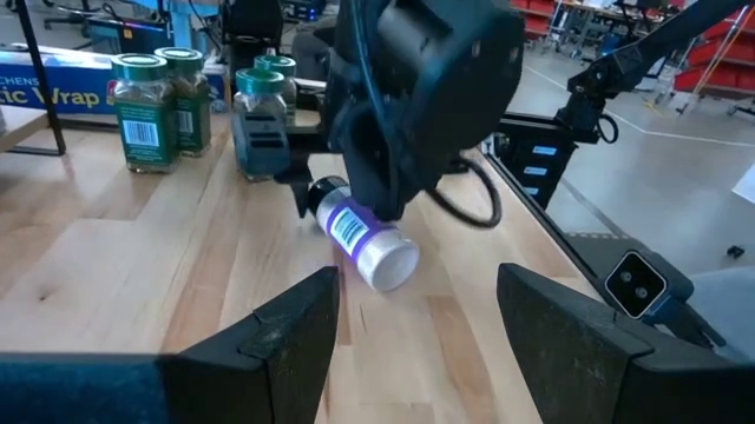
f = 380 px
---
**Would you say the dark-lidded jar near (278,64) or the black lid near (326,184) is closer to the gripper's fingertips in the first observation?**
The black lid

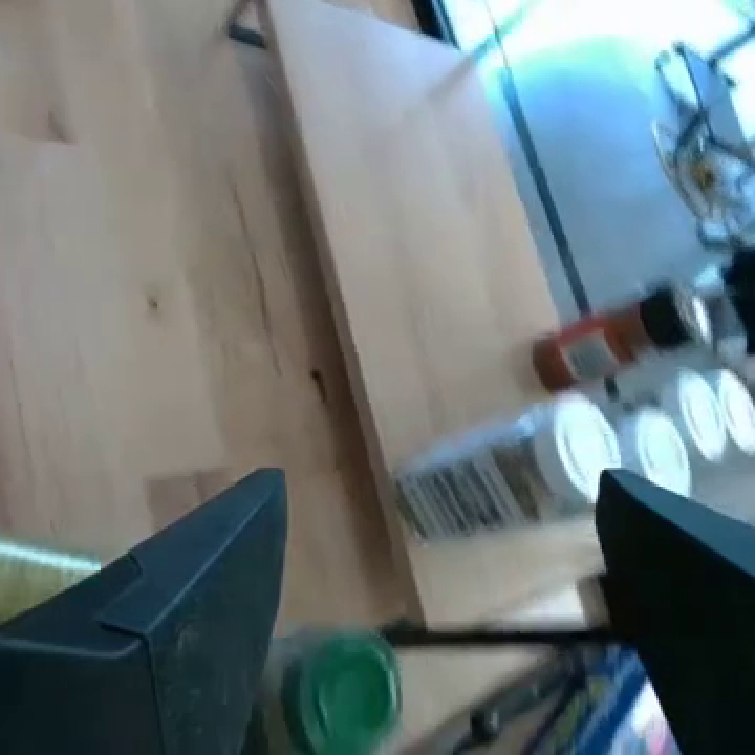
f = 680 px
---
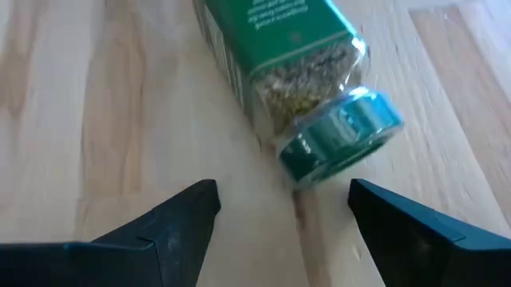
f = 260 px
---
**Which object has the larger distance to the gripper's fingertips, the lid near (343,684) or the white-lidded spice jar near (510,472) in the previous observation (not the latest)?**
The white-lidded spice jar

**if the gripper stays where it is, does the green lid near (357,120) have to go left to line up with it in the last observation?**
Yep

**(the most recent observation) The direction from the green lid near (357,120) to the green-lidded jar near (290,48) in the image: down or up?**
Up

